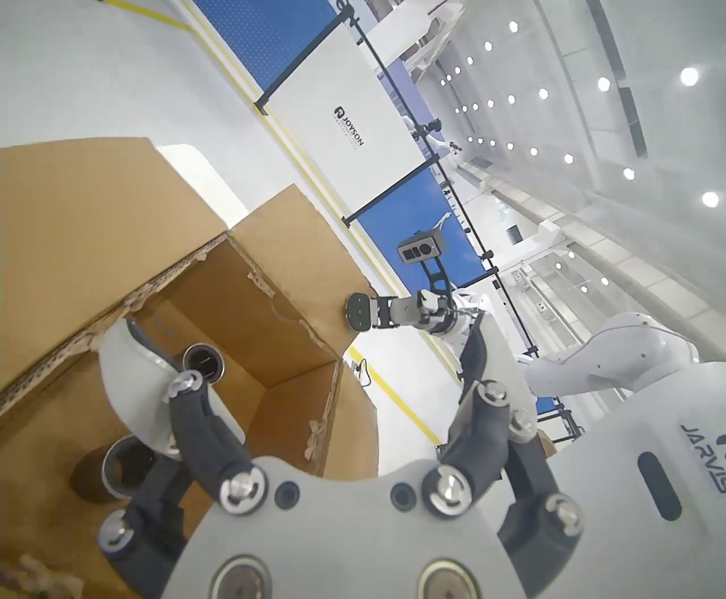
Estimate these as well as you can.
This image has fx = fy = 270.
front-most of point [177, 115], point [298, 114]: Point [177, 115]
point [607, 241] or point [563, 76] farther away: Point [607, 241]
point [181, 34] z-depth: 2.03 m
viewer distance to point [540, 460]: 0.08 m
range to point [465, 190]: 6.50 m
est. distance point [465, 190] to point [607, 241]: 3.08 m
